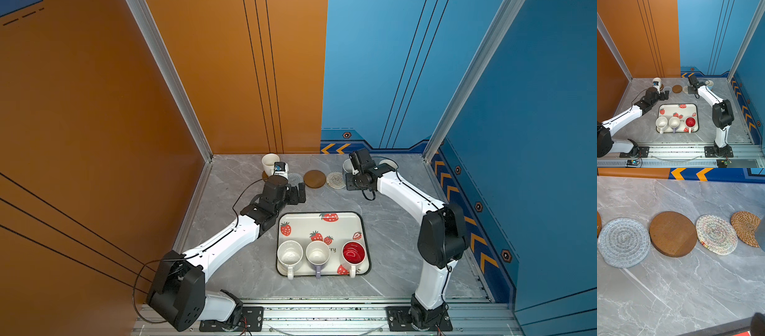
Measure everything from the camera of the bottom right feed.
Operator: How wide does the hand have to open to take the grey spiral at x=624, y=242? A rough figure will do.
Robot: 10 centimeters.
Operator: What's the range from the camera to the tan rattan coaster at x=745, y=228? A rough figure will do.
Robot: 44 centimeters.
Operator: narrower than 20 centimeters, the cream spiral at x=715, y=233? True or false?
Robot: True.
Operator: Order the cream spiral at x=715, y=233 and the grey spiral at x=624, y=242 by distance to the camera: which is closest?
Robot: The grey spiral.
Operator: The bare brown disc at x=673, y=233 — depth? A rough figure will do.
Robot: 37 centimeters.
